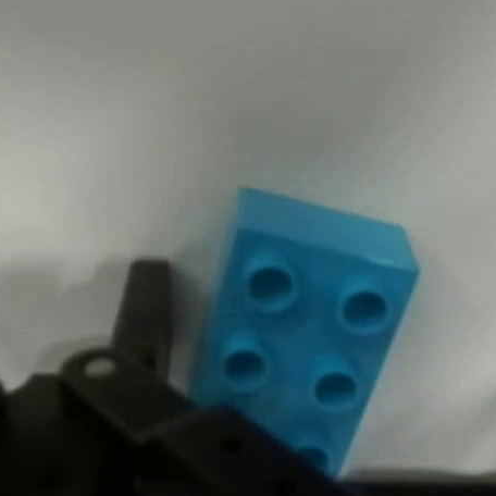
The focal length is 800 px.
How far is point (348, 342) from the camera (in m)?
0.130
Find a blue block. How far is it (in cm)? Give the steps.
Position in the image: (314, 326)
Endpoints: (208, 307), (386, 356)
Span in pixels = √((386 − 208)² + (356 − 307)²) = 185 px
True span ≈ 3.0 cm
Distance = focal length × true span ÷ span in pixels = 800 × 3.0 ÷ 185 = 13.0 cm
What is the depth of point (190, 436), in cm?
9.3
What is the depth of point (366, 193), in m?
0.142
